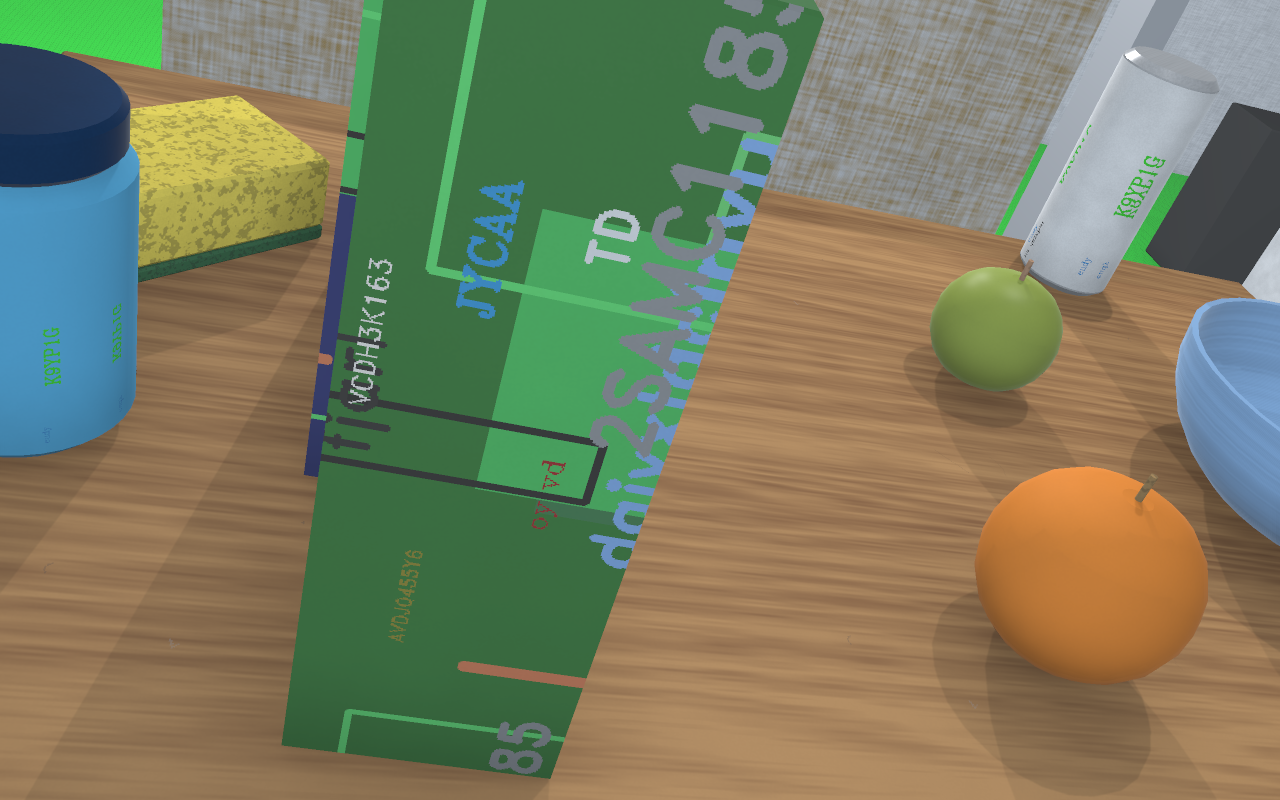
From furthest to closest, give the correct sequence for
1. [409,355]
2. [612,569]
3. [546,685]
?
[546,685] → [612,569] → [409,355]

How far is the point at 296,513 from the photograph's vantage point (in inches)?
14.09

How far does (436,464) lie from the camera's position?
23.8cm

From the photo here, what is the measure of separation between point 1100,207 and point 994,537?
32.5 cm

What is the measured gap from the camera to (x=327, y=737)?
28.9 centimetres

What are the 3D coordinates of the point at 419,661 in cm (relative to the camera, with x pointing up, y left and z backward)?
(-6.3, 5.3, -27.4)

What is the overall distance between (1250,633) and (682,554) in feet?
0.76

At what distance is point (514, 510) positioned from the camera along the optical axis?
247 mm

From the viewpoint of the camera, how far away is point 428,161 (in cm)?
19.9

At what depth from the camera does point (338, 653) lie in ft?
0.89

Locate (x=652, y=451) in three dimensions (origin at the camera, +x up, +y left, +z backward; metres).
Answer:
(-0.011, -0.003, -0.239)

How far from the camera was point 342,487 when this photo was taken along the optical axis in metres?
0.24

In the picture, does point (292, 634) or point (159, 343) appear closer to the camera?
point (292, 634)

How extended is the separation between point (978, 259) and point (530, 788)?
47.3 cm

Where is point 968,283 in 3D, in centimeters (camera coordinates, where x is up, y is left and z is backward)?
(5.4, -15.1, -52.2)

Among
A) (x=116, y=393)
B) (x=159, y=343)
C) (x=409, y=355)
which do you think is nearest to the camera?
(x=409, y=355)

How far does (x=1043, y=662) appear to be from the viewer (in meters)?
0.37

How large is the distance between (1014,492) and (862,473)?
8.1cm

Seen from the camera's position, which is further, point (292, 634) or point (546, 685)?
point (292, 634)

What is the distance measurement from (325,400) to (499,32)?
0.19 metres

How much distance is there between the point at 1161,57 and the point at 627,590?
0.45 meters

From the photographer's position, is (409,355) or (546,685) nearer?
(409,355)

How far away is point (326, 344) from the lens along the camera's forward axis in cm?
34.3
